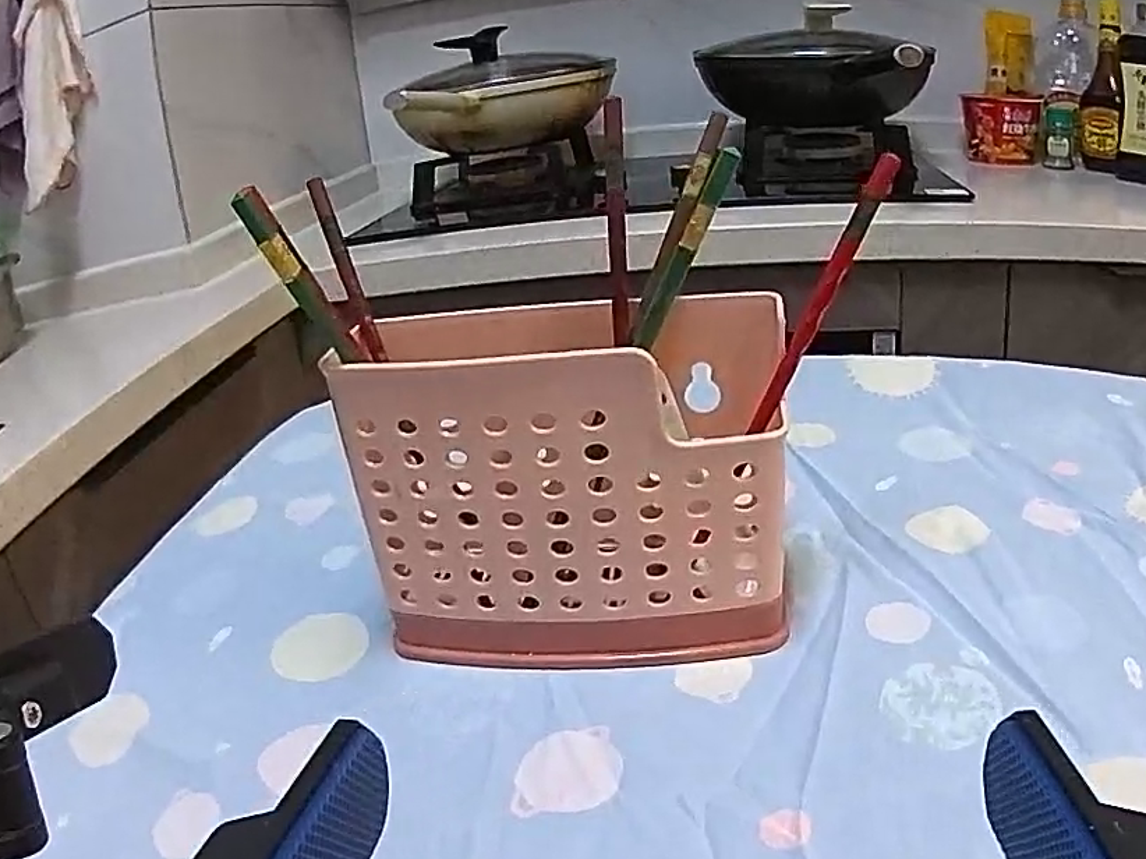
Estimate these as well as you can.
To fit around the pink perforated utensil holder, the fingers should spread 0.178 m.
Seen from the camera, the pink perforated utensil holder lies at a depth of 0.338 m.
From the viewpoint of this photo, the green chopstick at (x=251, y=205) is 0.268 m away.
